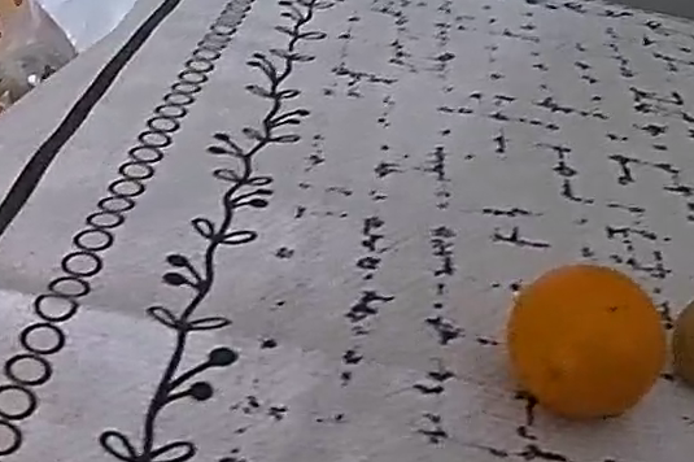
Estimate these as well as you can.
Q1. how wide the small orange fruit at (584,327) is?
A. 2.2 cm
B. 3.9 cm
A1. B

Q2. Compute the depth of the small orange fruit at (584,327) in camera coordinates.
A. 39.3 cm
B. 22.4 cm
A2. B

